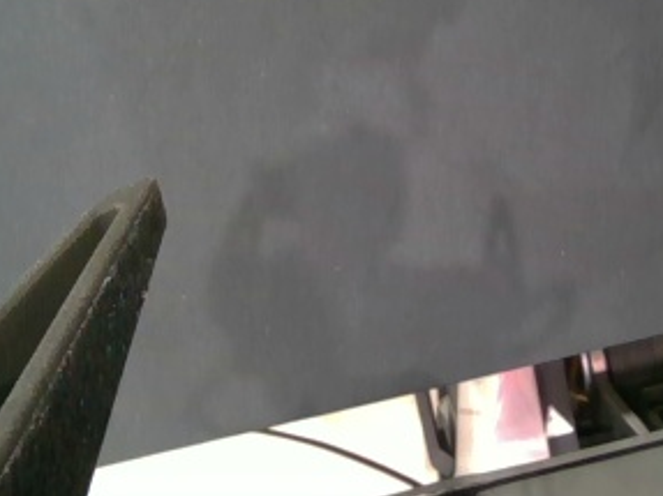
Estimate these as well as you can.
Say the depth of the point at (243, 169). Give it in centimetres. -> About 31 cm.
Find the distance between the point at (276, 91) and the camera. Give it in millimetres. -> About 306 mm.
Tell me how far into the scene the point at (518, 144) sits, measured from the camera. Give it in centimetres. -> About 31 cm.
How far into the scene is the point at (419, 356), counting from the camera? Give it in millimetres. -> About 325 mm.
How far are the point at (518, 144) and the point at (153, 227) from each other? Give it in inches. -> About 9 in.
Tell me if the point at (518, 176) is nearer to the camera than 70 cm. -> Yep.
